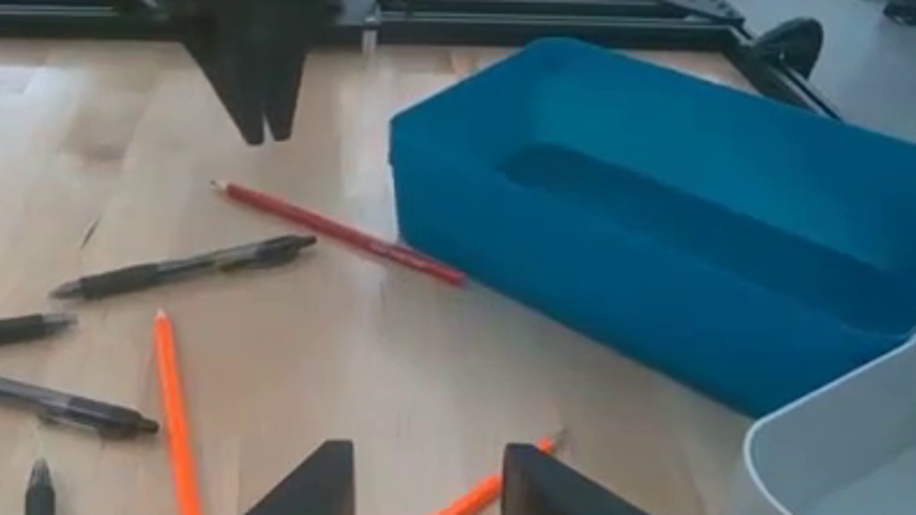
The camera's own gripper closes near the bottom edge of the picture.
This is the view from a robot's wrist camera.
<question>What's the distance between the gripper's fingertips and the red pencil located at (235, 191), in millimeters?</question>
<answer>382 mm.</answer>
<question>What's the distance between the gripper's fingertips and the orange pencil located at (474, 502), in millimeters?</question>
<answer>197 mm.</answer>
<question>What's the distance between the gripper's fingertips and the blue tray located at (724, 230), in millimeters?</question>
<answer>414 mm.</answer>
